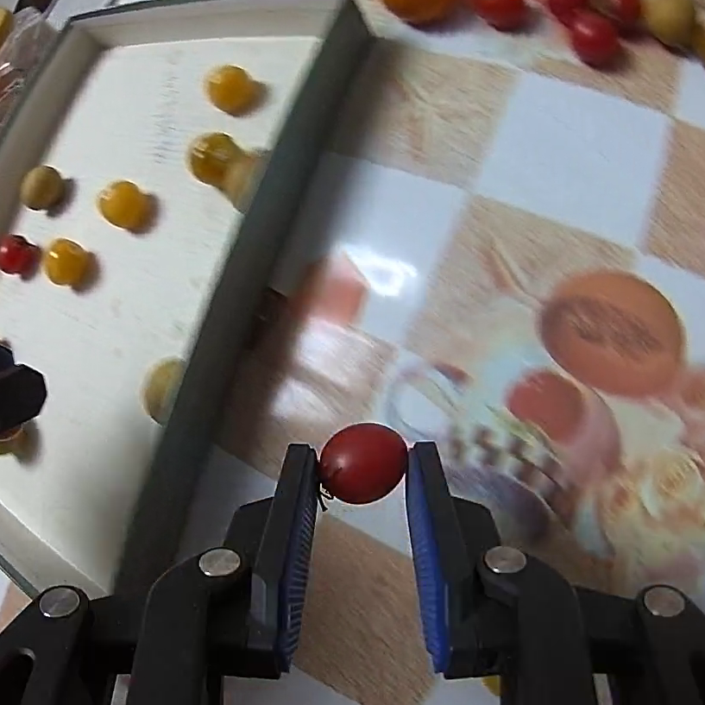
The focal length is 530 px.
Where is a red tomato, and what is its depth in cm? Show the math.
Location: (365, 462)
Endpoints: (362, 423), (362, 505)
Size in pixels = 505 - 423 = 82 px
True size ~ 1.9 cm
Distance = focal length * true size / size in pixels = 530 * 1.9 / 82 = 12.3 cm
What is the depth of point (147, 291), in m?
0.223
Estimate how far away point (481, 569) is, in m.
0.074
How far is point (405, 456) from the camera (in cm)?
11.8
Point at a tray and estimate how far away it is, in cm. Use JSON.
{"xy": [286, 223], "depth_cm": 20.7}
